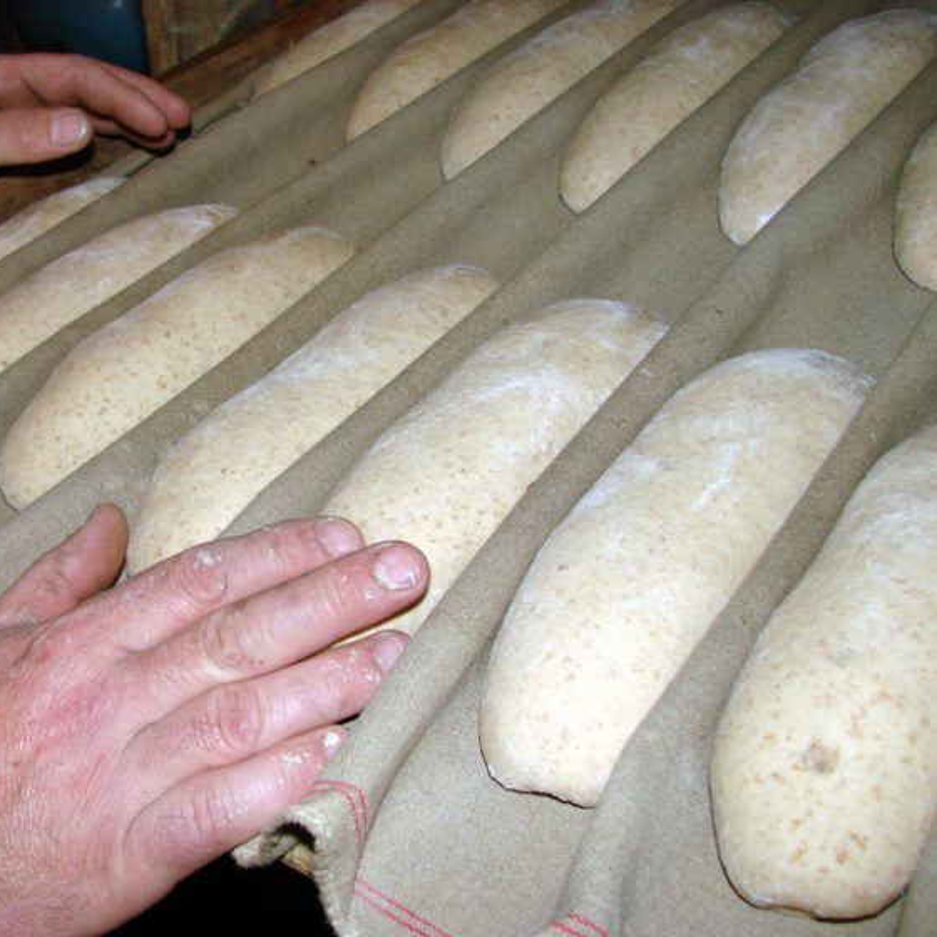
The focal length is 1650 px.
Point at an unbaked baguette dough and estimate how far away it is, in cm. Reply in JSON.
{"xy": [651, 564], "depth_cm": 59.0}
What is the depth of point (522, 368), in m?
0.678
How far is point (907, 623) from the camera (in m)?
0.542
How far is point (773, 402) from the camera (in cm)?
63.5
